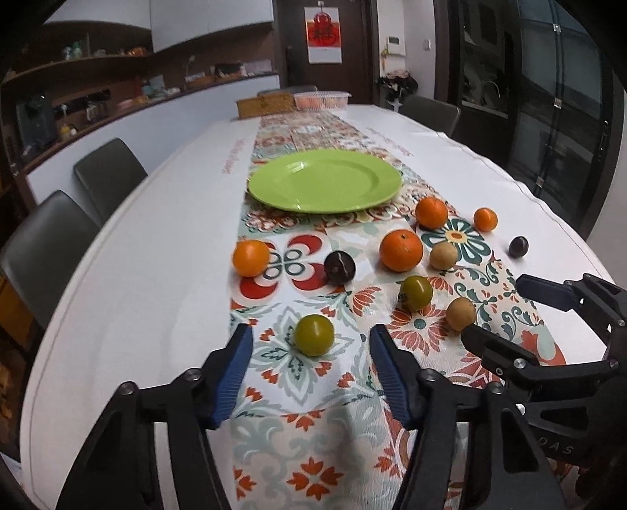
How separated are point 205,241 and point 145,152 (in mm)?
1360

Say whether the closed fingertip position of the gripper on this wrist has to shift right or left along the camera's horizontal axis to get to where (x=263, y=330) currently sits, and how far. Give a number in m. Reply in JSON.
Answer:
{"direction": "left", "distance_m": 0.036}

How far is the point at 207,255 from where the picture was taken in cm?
24.7

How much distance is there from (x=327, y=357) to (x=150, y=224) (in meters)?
0.332

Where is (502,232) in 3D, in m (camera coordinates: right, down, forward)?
(0.261, -0.046, 0.248)

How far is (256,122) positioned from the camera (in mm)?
810

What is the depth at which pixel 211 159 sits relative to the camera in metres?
0.500

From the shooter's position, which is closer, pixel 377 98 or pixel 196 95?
pixel 196 95

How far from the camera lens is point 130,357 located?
158mm

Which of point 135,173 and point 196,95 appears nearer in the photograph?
point 135,173

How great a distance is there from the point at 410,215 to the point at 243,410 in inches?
10.64

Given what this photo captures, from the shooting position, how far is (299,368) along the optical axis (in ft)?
0.511

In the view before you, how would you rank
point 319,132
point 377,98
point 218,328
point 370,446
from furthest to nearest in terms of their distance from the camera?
1. point 377,98
2. point 319,132
3. point 218,328
4. point 370,446

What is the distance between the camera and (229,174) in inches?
16.28

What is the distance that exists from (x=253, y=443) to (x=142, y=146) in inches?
61.66

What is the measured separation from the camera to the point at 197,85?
4.780 ft

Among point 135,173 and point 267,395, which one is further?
point 135,173

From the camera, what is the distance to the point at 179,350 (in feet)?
0.547

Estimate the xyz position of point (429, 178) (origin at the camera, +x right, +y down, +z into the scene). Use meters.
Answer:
(0.203, -0.151, 0.359)

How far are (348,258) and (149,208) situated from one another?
37.1 centimetres

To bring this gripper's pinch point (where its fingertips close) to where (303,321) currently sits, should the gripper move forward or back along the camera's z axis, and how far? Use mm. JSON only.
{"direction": "forward", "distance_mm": 26}

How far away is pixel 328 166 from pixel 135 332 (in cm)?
36.5

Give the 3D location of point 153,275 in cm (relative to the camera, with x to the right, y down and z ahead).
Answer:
(-17.8, 1.0, 23.1)

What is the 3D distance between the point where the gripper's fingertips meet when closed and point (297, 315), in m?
0.058

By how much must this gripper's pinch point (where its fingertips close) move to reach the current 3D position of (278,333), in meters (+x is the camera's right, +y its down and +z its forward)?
(-0.024, 0.016, 0.046)

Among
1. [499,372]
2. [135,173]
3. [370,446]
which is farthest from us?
[135,173]

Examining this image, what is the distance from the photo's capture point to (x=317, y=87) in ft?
6.316
